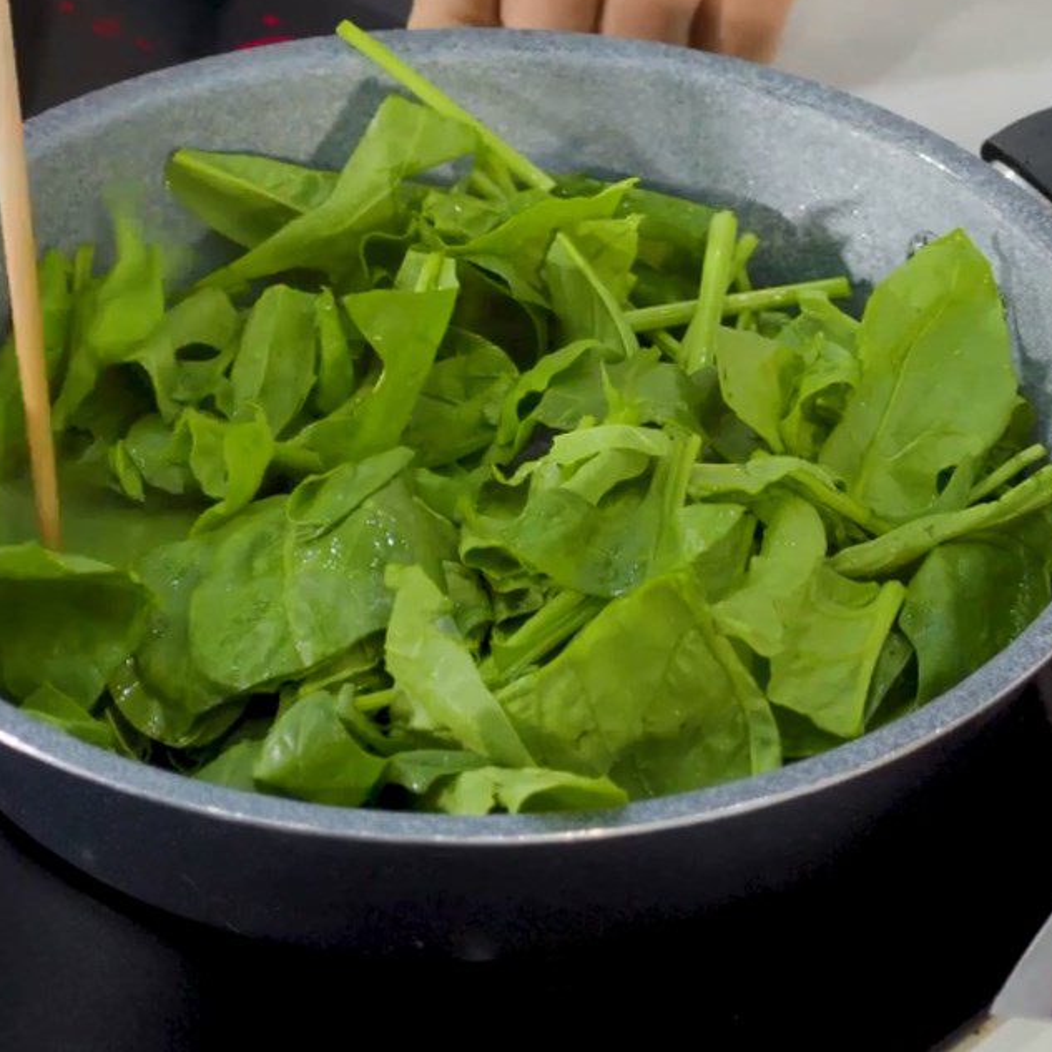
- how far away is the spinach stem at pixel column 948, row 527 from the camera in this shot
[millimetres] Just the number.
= 586
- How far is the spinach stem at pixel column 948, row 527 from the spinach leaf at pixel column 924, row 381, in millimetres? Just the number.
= 41
